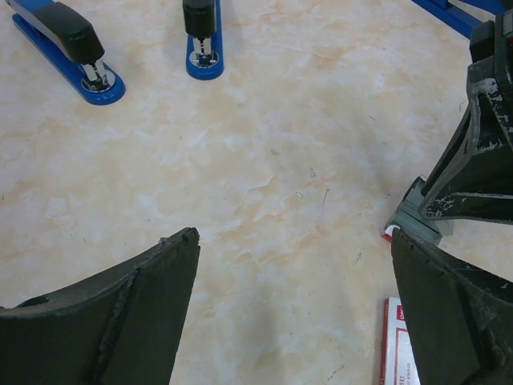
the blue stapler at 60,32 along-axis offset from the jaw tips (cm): 18.3
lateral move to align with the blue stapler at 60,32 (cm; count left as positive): 18.1
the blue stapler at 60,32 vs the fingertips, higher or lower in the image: higher
